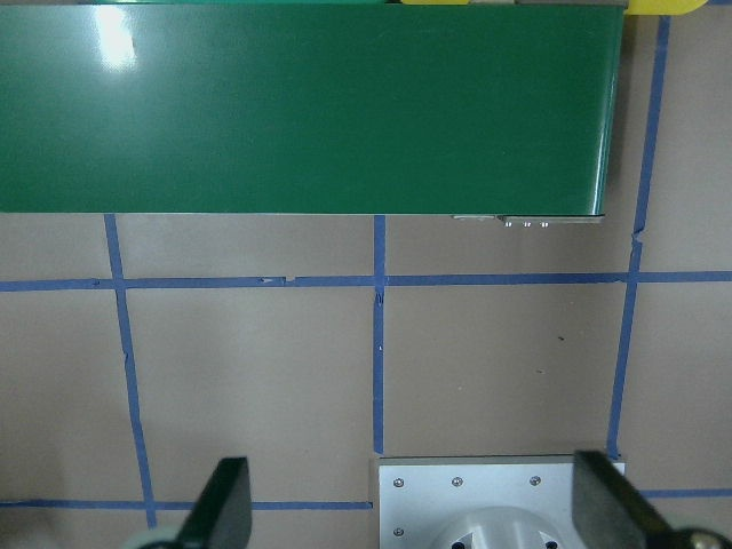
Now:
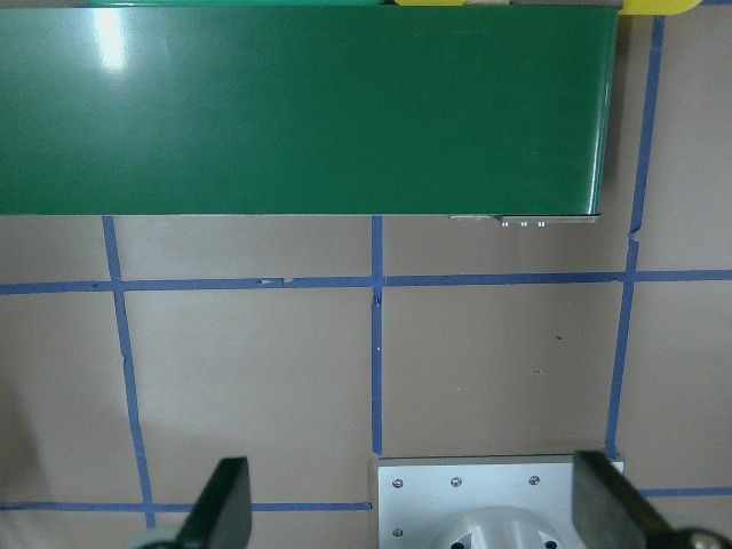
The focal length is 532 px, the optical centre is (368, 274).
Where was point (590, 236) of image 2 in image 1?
[593, 236]
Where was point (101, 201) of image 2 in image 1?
[101, 199]
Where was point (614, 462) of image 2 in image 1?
[616, 463]
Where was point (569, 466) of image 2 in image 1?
[569, 466]
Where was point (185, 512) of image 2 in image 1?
[187, 511]
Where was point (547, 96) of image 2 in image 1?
[551, 96]
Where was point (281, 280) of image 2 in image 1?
[284, 279]
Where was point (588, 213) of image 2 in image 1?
[592, 213]
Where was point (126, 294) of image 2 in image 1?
[128, 292]
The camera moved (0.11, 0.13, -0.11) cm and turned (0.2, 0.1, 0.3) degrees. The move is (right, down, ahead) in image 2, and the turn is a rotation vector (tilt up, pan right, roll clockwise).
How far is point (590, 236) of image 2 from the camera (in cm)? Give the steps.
In image 1: (593, 236)
Lens distortion: small
With the camera's turn undone = (593, 236) rotated by (-0.2, -0.1, -0.3) degrees = (592, 237)
Shift in x = 592 − 590 = 2 px, too small to triangulate
Estimated depth ≈ 48.9 cm
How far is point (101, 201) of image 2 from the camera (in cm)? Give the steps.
In image 1: (101, 199)
Lens distortion: small
With the camera's turn undone = (101, 199) rotated by (-0.2, -0.1, -0.3) degrees = (100, 202)
Shift in x = 100 − 101 = -1 px, too small to triangulate
Estimated depth ≈ 40.5 cm
